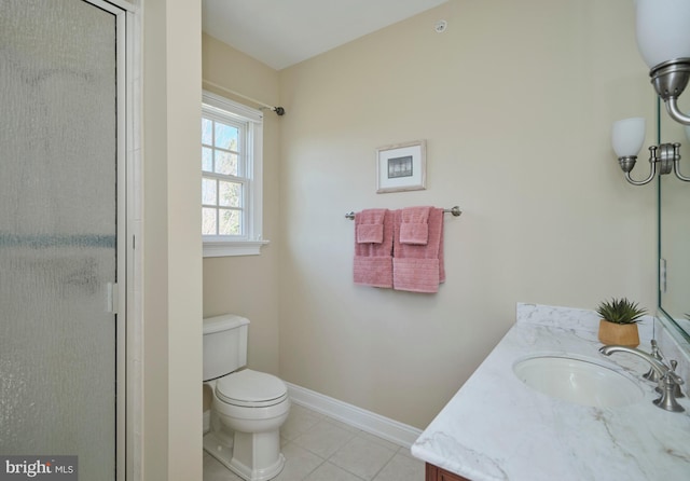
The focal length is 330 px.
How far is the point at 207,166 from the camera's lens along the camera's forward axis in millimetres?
2336

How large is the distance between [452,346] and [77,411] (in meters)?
1.78

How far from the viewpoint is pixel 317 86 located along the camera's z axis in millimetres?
2506

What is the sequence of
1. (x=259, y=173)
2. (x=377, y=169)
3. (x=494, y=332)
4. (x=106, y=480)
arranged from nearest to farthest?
1. (x=106, y=480)
2. (x=494, y=332)
3. (x=377, y=169)
4. (x=259, y=173)

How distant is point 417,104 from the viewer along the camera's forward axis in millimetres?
2033

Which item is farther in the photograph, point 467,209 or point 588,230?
point 467,209

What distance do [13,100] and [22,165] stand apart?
0.71ft

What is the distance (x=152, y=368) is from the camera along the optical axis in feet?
4.38

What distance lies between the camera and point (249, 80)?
8.23 feet

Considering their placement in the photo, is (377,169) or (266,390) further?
(377,169)

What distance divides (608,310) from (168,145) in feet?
6.22

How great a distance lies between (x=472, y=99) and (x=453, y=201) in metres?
0.57

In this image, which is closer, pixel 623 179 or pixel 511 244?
pixel 623 179

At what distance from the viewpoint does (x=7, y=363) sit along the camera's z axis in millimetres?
1098

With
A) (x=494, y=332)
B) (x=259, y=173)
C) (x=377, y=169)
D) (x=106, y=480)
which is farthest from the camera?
(x=259, y=173)

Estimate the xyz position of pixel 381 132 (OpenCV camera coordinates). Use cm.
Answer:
(24, -73, 218)

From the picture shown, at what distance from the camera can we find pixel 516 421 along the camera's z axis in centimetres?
77

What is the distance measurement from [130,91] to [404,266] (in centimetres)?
161

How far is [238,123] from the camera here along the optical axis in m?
2.54

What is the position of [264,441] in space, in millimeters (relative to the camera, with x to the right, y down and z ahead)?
(-442, 1107, 1790)

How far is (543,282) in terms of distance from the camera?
5.34 feet

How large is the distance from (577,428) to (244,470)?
67.5 inches

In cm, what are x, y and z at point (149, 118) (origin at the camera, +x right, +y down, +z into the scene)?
(-81, -51, 135)
